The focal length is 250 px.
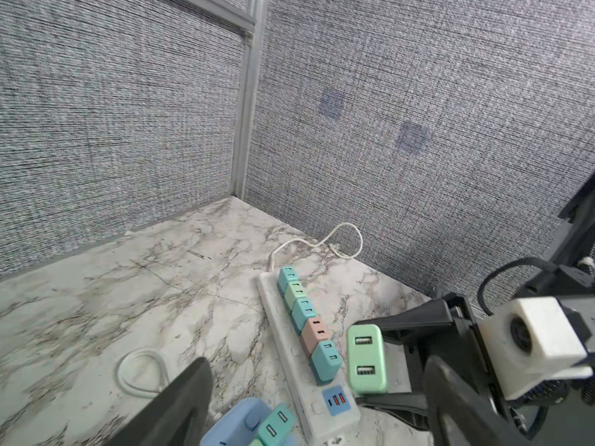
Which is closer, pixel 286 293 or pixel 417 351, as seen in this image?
pixel 417 351

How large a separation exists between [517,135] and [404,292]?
1.387 ft

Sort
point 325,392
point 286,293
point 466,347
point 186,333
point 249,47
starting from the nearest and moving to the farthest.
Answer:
point 466,347
point 325,392
point 186,333
point 286,293
point 249,47

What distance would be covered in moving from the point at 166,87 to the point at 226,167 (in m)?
0.30

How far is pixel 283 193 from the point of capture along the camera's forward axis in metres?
0.83

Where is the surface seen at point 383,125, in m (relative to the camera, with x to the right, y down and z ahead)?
(0.225, -0.235, 0.638)

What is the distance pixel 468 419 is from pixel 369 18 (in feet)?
2.41

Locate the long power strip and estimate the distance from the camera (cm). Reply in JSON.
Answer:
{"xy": [308, 405], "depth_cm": 33.5}

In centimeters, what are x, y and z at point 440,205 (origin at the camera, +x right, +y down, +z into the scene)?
(37.5, -4.2, 63.2)

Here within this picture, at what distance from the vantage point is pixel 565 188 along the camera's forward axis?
0.51 meters

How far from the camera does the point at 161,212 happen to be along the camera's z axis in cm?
66.2

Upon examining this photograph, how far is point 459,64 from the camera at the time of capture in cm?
53.3

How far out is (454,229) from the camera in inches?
24.93

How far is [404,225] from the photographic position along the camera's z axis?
27.11 inches

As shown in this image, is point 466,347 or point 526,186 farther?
point 526,186

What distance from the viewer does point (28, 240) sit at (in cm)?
47.0

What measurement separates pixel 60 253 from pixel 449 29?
87.7 cm

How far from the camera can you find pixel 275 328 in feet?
1.41
